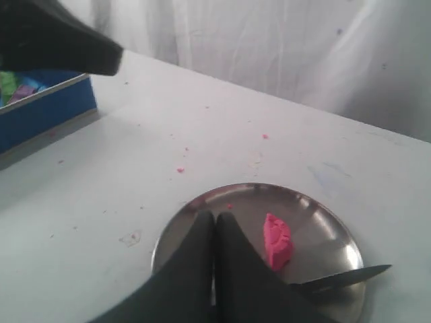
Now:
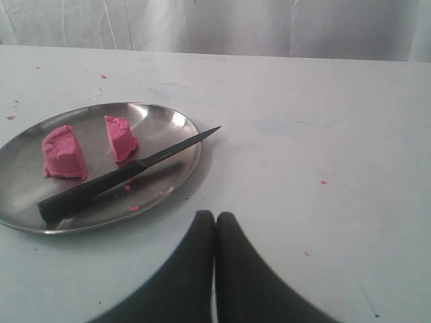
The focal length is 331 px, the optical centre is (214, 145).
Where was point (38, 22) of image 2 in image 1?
[215, 46]
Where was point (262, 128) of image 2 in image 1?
out of view
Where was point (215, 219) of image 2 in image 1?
on the gripper
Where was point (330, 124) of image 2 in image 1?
out of view
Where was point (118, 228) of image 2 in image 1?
out of view
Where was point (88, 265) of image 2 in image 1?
out of view
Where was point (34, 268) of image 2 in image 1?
out of view
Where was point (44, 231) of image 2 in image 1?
out of view
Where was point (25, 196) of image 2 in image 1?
hidden
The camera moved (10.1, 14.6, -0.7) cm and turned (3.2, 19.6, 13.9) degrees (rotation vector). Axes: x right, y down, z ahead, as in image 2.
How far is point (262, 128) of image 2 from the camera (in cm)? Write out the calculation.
Match in image 1: out of view, so can't triangulate
Estimated depth ≈ 46.9 cm
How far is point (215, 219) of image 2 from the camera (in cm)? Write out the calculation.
Match in image 1: it moves with the camera, so can't triangulate
Estimated depth ≈ 9.7 cm
